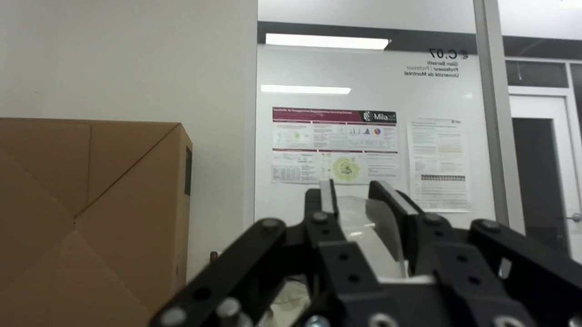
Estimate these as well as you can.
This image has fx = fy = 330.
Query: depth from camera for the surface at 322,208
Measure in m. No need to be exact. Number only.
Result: 0.14
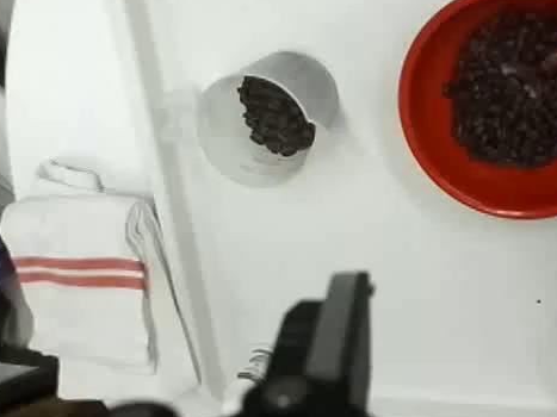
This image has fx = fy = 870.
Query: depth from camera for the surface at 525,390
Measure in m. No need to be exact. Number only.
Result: 0.72
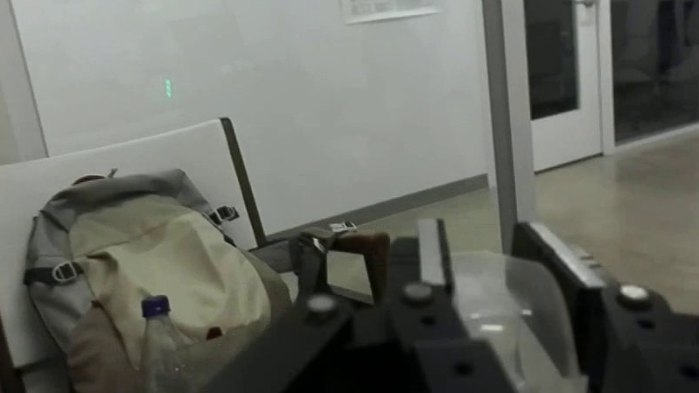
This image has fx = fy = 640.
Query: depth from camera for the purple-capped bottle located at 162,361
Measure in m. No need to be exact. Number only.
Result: 0.86
